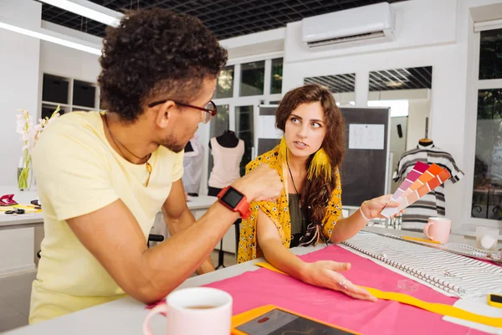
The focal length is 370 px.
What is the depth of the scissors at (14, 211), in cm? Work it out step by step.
Opposite edges: (4, 211), (25, 211)
Real size across the view ≈ 12.8 cm
Apparent size = 25 − 4 = 21 px
Depth = focal length × real size / apparent size = 370 × 12.8 / 21 = 225.5 cm
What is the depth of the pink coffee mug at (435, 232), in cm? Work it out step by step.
Opposite edges: (423, 230), (450, 230)
Real size across the view ≈ 11.9 cm
Apparent size = 450 − 423 = 27 px
Depth = focal length × real size / apparent size = 370 × 11.9 / 27 = 163.1 cm
